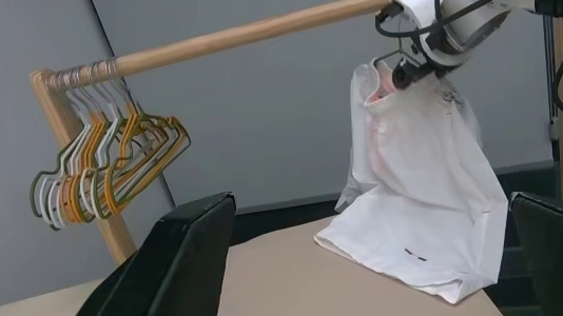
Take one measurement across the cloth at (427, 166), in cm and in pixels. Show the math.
Physical span ≈ 25.9 cm
Edges: (401, 279), (447, 80)
Span in pixels = √((447 - 401)² + (279 - 80)²) = 204 px
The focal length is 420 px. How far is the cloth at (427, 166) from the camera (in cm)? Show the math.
Depth = focal length × physical span / span in pixels = 420 × 25.9 / 204 = 53.3 cm
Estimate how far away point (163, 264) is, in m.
0.066
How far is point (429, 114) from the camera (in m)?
0.569
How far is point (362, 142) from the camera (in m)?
0.681
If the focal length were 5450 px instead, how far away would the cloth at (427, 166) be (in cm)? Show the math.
Depth = focal length × physical span / span in pixels = 5450 × 25.9 / 204 = 691.9 cm
